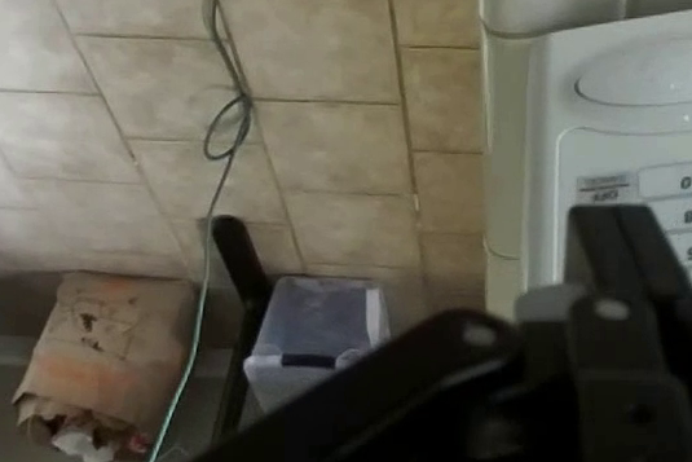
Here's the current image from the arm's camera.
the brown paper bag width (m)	0.372
